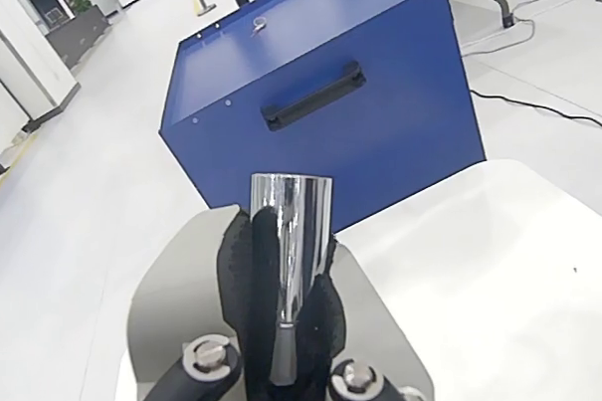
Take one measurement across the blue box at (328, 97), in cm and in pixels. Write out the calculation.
True span ~ 40.0 cm
Endpoints: (184, 169), (454, 36)
Span in the image = sqrt((454 - 184)**2 + (169 - 36)**2) = 301 px
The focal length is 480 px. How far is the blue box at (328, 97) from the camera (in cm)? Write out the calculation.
Depth = focal length * true span / span in the image = 480 * 40.0 / 301 = 63.8 cm
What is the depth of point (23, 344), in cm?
211.5
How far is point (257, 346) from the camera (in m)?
0.110
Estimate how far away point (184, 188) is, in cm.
257.5
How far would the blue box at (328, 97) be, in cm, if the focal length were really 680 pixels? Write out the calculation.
Depth = focal length * true span / span in the image = 680 * 40.0 / 301 = 90.4 cm
